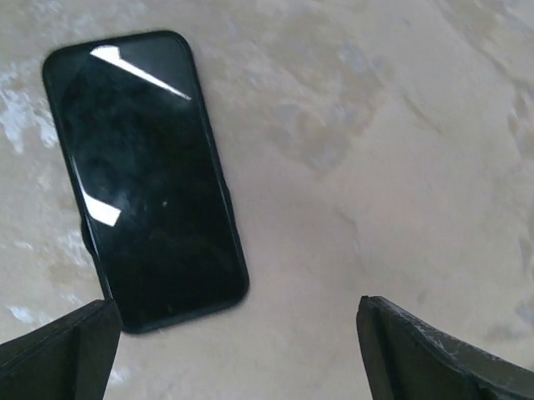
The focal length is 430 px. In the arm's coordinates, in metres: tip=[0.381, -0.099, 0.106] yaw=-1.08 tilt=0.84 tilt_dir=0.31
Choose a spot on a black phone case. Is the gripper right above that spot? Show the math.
Black phone case: pixel (58, 66)
Where the gripper would land: (217, 280)
Offset right in the picture ≈ -0.078 m
Offset up in the picture ≈ 0.106 m
Picture right, in the arm's axes = (cos(yaw), sin(yaw)) = (cos(-1.08), sin(-1.08)) = (0.471, -0.882)
Picture up, in the arm's axes = (-sin(yaw), cos(yaw)) = (0.882, 0.471)
Move = offset right × picture right + offset up × picture up = -0.078 × (0.471, -0.882) + 0.106 × (0.882, 0.471) = (0.057, 0.119) m
Target = tip + move = (0.381, -0.099) + (0.057, 0.119) = (0.438, 0.020) m
Distance to move = √(0.057² + 0.119²) = 0.132 m
Lined up (within 0.02 m)? 0.132 ≥ 0.02, so no
